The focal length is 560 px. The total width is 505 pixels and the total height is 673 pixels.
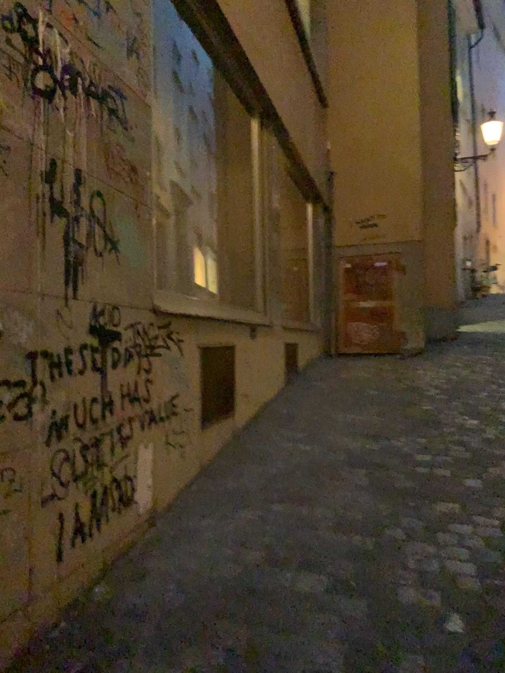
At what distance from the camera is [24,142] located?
1470mm

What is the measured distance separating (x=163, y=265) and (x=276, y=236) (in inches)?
86.0

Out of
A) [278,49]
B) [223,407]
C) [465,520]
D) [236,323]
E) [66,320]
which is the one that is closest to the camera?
[66,320]

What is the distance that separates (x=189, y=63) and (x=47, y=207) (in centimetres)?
219

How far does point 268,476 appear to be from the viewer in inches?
107

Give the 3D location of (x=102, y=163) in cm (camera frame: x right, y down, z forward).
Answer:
(-49, -55, 186)

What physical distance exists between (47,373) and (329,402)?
288cm

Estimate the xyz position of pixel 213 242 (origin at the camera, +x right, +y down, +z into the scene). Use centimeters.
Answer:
(-26, -59, 381)

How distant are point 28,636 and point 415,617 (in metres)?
1.04

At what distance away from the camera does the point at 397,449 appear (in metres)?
3.02

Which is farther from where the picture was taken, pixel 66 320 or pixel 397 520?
pixel 397 520

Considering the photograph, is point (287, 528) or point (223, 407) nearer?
point (287, 528)

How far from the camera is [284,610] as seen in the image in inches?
63.7

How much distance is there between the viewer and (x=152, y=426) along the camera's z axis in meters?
2.18

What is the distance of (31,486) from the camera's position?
4.81 feet

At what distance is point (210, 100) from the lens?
376 centimetres

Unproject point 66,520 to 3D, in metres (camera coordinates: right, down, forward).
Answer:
(-0.53, 0.55, 1.61)

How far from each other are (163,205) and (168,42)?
122cm

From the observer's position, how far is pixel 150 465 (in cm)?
215

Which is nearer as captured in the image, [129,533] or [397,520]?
[129,533]

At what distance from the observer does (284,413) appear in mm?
3934

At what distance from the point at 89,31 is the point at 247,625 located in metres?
1.86

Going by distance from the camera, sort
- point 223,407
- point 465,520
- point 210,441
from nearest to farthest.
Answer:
point 465,520
point 210,441
point 223,407
